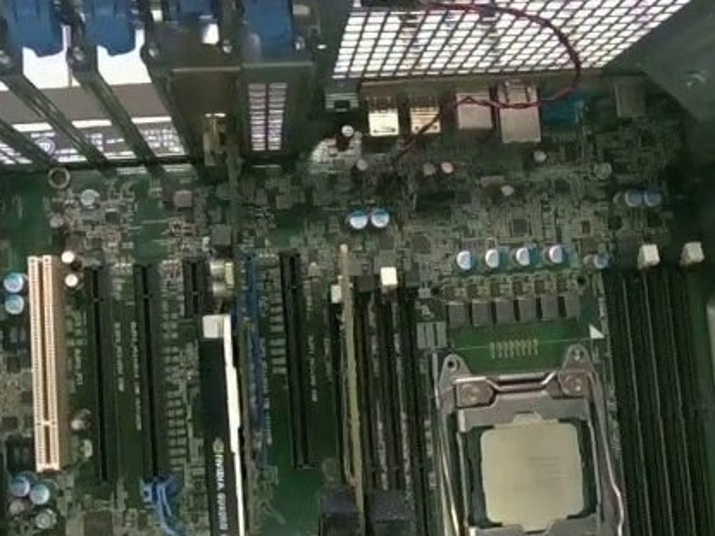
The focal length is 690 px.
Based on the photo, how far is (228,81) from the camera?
197 millimetres

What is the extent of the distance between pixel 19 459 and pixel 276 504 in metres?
0.106

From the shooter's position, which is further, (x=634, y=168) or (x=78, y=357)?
(x=634, y=168)

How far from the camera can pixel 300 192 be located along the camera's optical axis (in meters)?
0.299

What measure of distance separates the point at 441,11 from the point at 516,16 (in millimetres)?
25

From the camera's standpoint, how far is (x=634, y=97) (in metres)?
0.297

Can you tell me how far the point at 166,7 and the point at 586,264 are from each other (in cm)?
21.4

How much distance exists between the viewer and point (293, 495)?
0.945 ft

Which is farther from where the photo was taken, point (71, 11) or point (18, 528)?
point (18, 528)

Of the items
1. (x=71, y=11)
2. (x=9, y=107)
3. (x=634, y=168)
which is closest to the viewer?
(x=71, y=11)

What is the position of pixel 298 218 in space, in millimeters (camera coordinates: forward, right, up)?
(298, -26, 22)

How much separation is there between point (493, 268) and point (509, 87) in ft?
0.250

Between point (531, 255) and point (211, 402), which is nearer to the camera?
point (211, 402)

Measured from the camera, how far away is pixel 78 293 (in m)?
0.281

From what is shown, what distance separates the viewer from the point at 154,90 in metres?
0.207

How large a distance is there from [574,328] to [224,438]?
0.168 m

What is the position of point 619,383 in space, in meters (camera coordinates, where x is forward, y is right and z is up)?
(0.308, 0.115, -0.051)

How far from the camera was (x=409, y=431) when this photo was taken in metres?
0.295

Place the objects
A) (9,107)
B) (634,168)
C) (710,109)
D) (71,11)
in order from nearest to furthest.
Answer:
(71,11) → (9,107) → (710,109) → (634,168)

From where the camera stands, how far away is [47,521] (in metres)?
0.271

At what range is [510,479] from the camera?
0.293 metres

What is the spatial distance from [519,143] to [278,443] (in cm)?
16.1

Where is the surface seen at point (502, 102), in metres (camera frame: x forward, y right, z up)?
(0.281, 0.059, 0.067)
